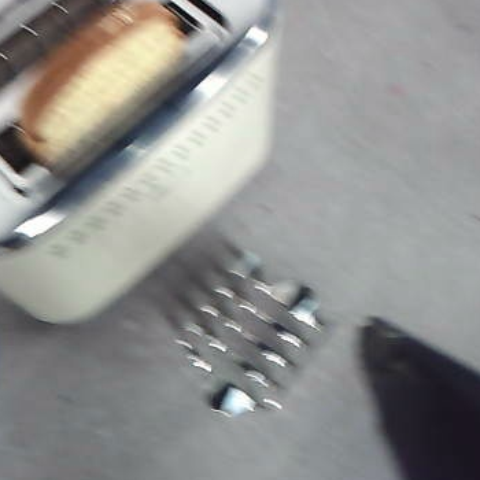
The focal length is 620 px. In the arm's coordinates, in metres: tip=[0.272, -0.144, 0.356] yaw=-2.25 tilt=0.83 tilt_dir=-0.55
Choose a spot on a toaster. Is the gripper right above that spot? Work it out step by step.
Toaster: pixel (154, 189)
Going straight down, the gripper lands at: (248, 470)
Offset right in the image ≈ -0.044 m
Offset up in the image ≈ 0.151 m
Image right, in the arm's axes = (cos(yaw), sin(yaw)) = (cos(-2.25), sin(-2.25)) = (-0.628, -0.778)
Image up, in the arm's axes = (-sin(yaw), cos(yaw)) = (0.778, -0.628)
Move = offset right · image right + offset up · image up = -0.044 · (-0.628, -0.778) + 0.151 · (0.778, -0.628) = (0.145, -0.061) m
Target = tip + move = (0.272, -0.144) + (0.145, -0.061) = (0.417, -0.205) m
Length of the move = √(0.145² + (-0.061)²) = 0.157 m
Lined up (within 0.02 m)? 0.157 ≥ 0.02, so no
